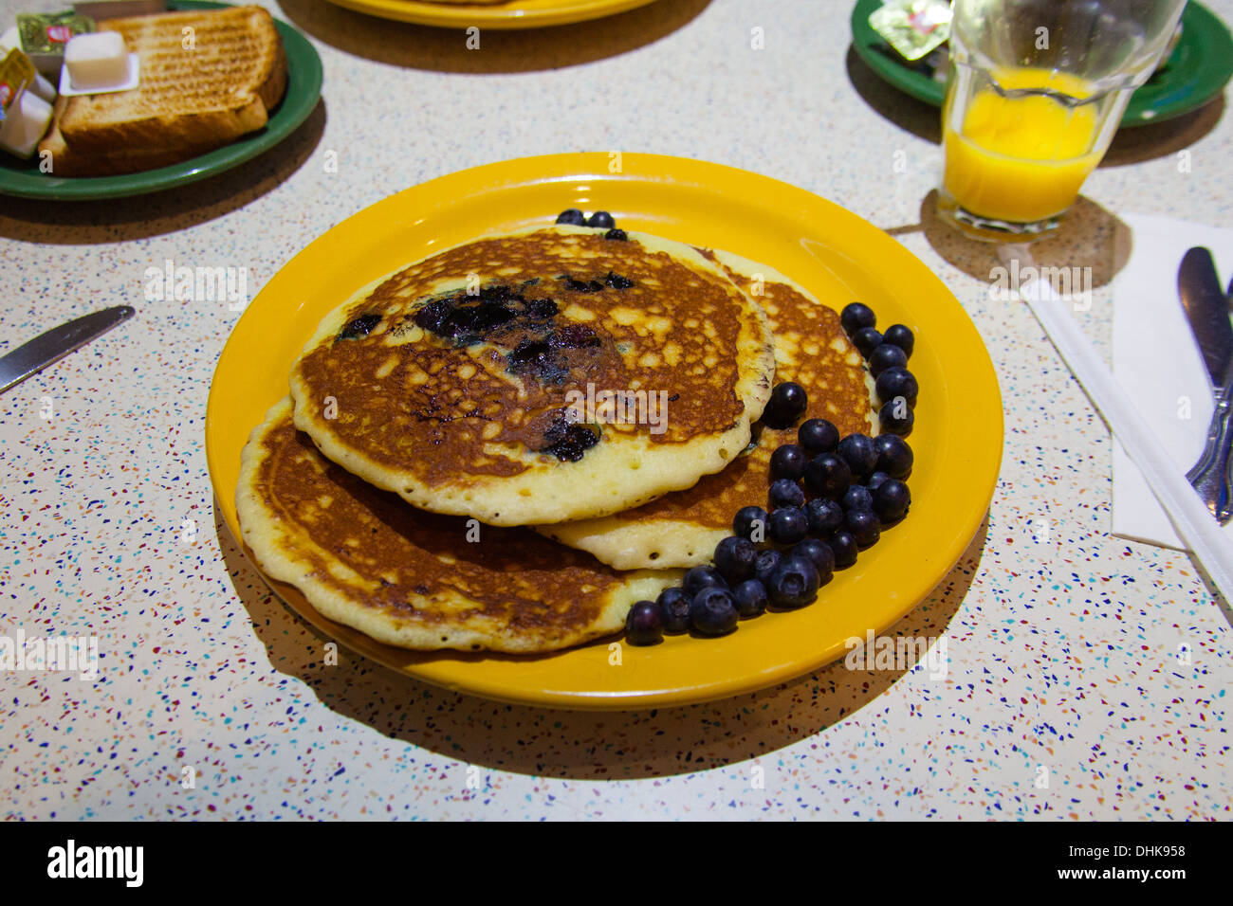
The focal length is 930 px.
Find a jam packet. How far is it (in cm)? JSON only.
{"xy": [49, 37], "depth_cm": 49.3}
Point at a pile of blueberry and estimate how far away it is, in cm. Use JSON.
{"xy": [802, 504], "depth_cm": 31.6}
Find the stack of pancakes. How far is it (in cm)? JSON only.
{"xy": [533, 433], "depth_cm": 31.2}
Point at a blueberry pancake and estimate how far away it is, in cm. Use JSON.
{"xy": [539, 377], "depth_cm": 32.6}
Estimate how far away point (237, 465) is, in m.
0.324
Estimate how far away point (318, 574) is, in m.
0.287
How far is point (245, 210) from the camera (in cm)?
48.0
